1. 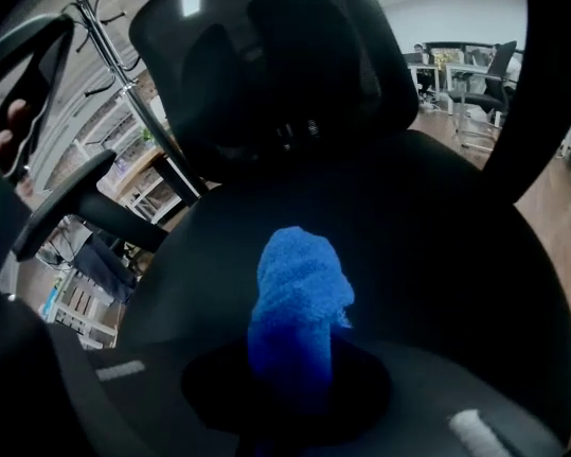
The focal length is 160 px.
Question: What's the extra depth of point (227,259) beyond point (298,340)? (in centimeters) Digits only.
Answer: 11.9

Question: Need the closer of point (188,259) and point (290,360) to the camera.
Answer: point (290,360)

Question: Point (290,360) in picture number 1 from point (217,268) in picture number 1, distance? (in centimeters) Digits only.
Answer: 14.4

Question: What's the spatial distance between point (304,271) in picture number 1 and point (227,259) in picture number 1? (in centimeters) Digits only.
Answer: 12.8

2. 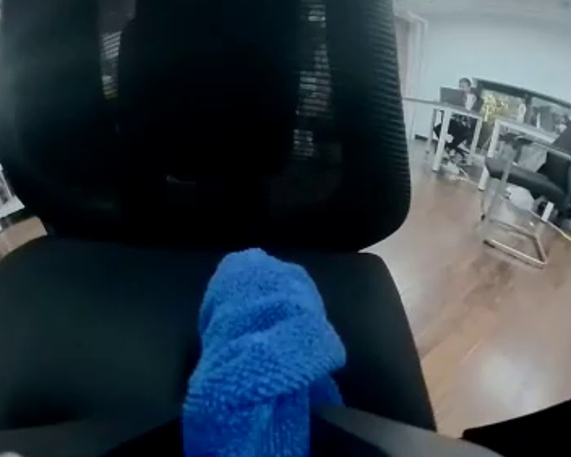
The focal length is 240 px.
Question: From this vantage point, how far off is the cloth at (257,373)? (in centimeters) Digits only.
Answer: 6.1

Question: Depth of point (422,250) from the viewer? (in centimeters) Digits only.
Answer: 130.0

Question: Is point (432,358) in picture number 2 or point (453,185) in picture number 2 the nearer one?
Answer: point (432,358) in picture number 2

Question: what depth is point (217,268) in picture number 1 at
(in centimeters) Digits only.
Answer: 17.8

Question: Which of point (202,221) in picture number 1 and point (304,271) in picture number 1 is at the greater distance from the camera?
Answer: point (202,221) in picture number 1

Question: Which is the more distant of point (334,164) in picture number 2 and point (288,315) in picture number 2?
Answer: point (334,164) in picture number 2

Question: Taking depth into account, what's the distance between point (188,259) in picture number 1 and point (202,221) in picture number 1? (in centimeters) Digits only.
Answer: 8.5

